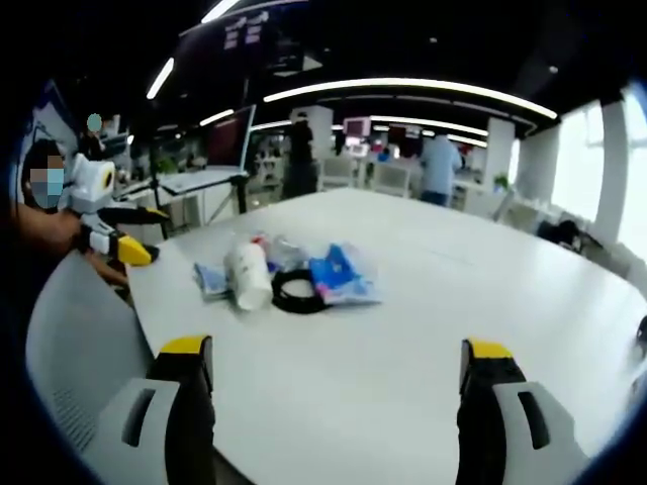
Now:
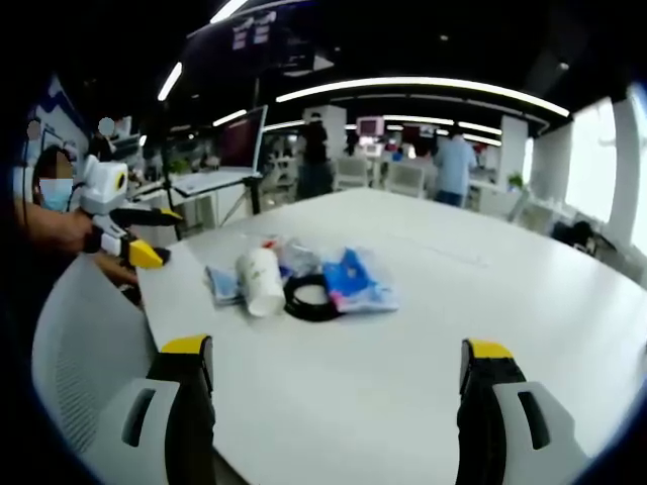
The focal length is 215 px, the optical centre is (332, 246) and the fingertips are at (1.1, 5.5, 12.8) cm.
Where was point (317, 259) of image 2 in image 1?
[304, 254]
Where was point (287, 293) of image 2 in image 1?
[275, 287]
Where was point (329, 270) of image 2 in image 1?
[314, 265]
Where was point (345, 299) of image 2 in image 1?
[330, 292]
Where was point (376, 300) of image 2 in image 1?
[361, 293]
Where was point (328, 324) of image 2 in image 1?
[315, 317]
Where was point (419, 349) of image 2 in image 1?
[406, 340]
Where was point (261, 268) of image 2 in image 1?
[249, 262]
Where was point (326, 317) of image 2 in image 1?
[313, 310]
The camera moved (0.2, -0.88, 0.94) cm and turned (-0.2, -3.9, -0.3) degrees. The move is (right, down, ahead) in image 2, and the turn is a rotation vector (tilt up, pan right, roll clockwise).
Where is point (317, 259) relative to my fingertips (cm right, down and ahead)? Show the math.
In image 1: (304, 254)
Lens distortion: small
Corrected for the turn = (304, 254) rotated by (0.2, 3.9, 0.3) degrees = (319, 253)
Shift in y = 253 − 259 = -6 px, too small to triangulate
Estimated depth ≈ 37.6 cm
Right of the camera = (x − centre x) × depth / focal length = (317 − 332) × 37.6 / 215 = -2.6 cm
Down from the camera = (y − centre y) × depth / focal length = (259 − 246) × 37.6 / 215 = 2.3 cm
Offset = (right, down, depth) − fingertips = (-2.6, 2.3, 37.6) − (1.1, 5.5, 12.8) = (-3.7, -3.2, 24.8) cm
Would the fingertips close on that exact spot? no
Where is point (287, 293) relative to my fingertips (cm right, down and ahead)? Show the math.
In image 1: (275, 287)
Lens distortion: small
Corrected for the turn = (275, 287) rotated by (0.2, 3.9, 0.3) degrees = (290, 285)
Shift in y = 285 − 293 = -8 px, too small to triangulate
Estimated depth ≈ 33.1 cm
Right of the camera ≈ -7.2 cm
Down from the camera ≈ 7.5 cm
Offset = (right, down, depth) − fingertips = (-7.2, 7.5, 33.1) − (1.1, 5.5, 12.8) = (-8.3, 2.0, 20.3) cm
Would the fingertips close on that exact spot? no
